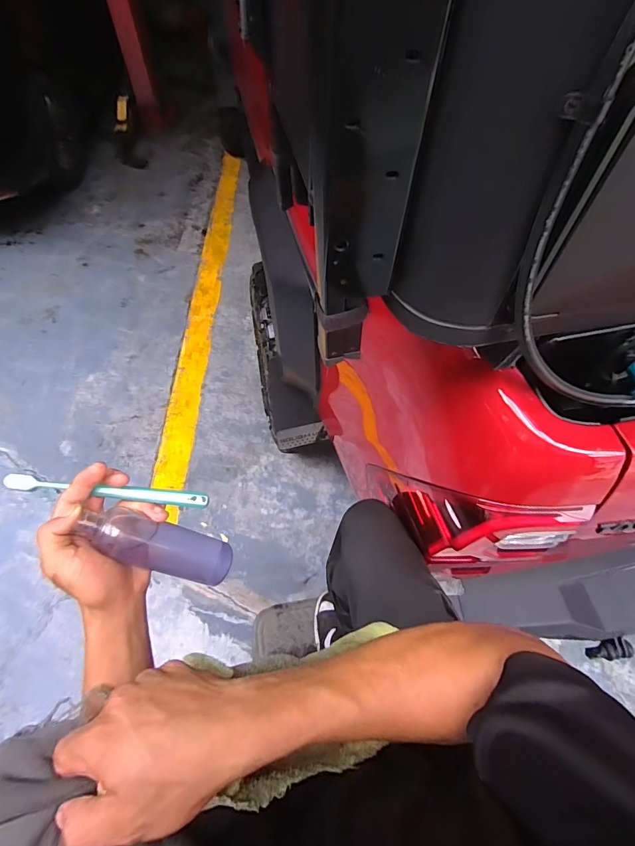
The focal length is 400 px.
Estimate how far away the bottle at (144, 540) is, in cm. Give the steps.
Edges: (77, 520), (229, 571)
Real span across the view: about 16.0 cm
Apparent span = sqrt((229 - 77)^2 + (571 - 520)^2) = 160 px
Depth = focal length * real span / apparent span = 400 * 16.0 / 160 = 40.0 cm
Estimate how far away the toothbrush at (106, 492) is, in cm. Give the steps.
Edges: (2, 480), (208, 501)
Real span across the view: about 19.9 cm
Apparent span = sqrt((208 - 2)^2 + (501 - 480)^2) = 207 px
Depth = focal length * real span / apparent span = 400 * 19.9 / 207 = 38.5 cm
